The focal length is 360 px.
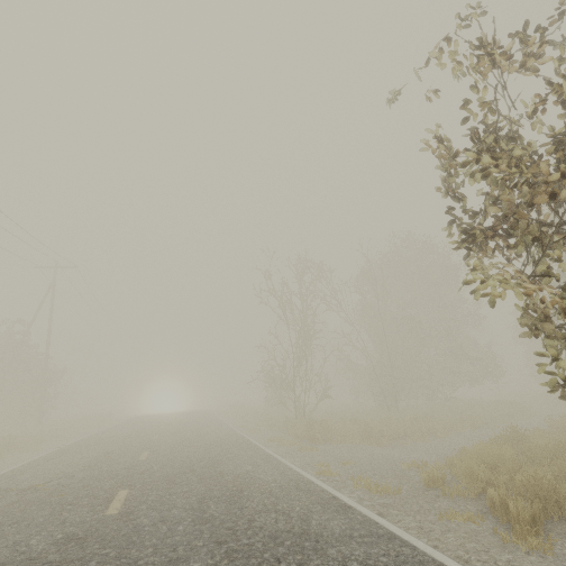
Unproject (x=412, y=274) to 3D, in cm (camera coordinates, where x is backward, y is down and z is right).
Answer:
(-2910, -76, 1062)

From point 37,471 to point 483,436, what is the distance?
593 inches

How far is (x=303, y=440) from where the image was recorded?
1441 cm

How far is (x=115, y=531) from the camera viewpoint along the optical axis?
492 centimetres

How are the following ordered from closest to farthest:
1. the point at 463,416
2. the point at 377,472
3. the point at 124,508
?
the point at 124,508 → the point at 377,472 → the point at 463,416

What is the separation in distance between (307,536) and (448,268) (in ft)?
93.9

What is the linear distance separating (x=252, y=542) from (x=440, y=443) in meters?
11.3

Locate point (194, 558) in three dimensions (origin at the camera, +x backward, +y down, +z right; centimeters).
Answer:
(-404, 291, -93)

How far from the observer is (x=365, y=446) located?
12640 mm

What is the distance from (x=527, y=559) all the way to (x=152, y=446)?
453 inches

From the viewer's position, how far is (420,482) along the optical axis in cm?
760

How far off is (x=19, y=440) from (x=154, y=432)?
5999 millimetres

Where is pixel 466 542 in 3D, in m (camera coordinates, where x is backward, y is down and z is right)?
(-4.70, 3.24, 2.31)

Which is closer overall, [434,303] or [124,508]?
[124,508]

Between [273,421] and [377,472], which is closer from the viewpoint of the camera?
[377,472]

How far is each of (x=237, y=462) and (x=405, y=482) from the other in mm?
4157

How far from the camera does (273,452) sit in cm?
1188

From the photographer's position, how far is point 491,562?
417 centimetres

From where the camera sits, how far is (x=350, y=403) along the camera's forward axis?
3449cm

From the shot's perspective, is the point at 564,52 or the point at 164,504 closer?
the point at 564,52

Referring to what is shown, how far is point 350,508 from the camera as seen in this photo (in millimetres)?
5709

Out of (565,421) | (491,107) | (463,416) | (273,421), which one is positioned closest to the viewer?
(491,107)
